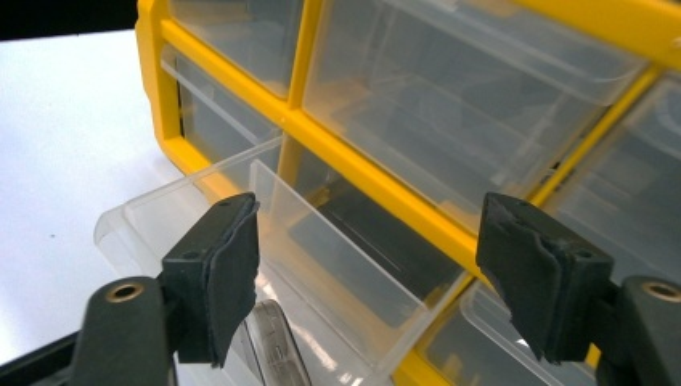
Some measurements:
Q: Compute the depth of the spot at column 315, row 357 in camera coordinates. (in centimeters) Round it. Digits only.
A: 21
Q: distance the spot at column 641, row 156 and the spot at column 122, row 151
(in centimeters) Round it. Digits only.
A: 34
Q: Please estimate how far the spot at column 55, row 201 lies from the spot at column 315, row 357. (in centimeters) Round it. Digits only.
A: 22
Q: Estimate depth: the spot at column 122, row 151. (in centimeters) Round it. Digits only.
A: 30
